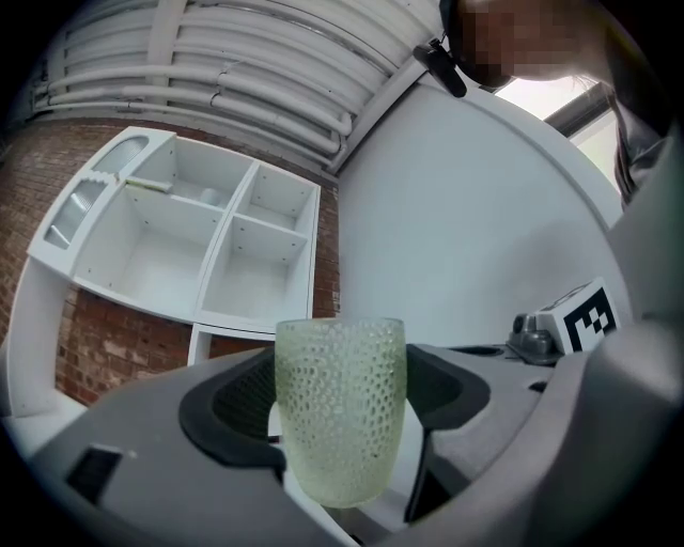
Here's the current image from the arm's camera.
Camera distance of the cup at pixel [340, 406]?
52 mm
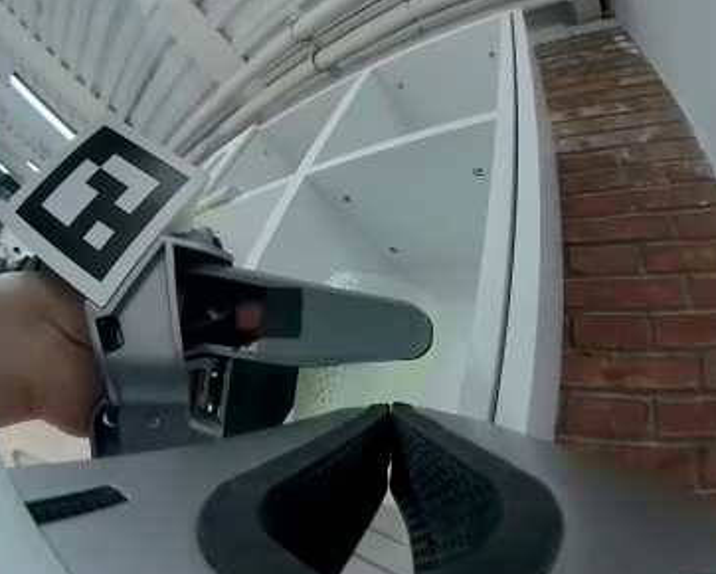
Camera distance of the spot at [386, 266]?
516 mm
